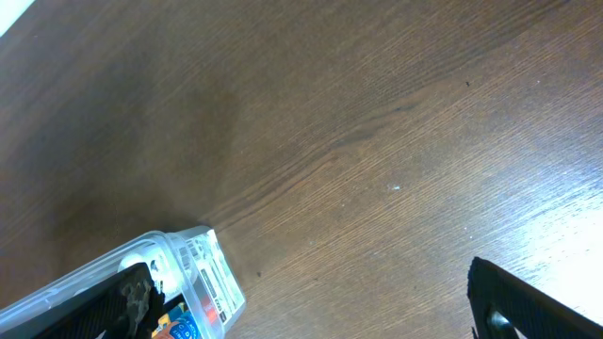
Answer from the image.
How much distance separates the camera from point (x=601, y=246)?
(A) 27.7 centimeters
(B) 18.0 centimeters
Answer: A
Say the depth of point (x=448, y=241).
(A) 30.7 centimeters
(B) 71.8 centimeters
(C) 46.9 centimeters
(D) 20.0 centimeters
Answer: A
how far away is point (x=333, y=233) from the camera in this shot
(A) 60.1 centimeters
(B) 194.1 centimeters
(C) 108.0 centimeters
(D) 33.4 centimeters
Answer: D
